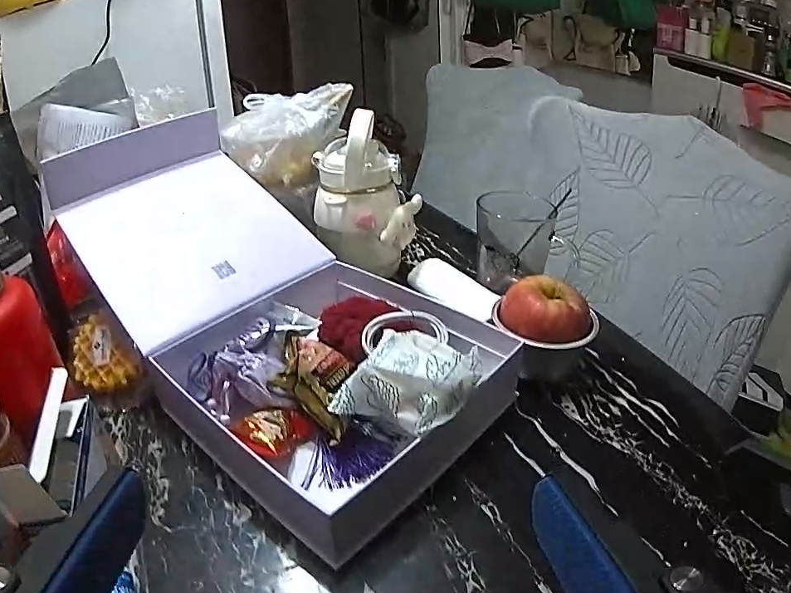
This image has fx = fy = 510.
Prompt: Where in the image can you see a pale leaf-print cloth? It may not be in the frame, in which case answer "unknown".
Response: <408, 377>

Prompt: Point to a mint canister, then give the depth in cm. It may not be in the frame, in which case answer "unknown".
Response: unknown

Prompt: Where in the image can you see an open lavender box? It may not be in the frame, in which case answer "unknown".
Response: <338, 518>

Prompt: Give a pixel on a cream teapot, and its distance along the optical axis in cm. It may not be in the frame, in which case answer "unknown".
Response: <363, 197>, 52 cm

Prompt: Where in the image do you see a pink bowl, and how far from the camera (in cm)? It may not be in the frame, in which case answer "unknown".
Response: unknown

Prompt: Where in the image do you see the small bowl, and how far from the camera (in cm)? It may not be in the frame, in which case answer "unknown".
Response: <558, 350>, 39 cm

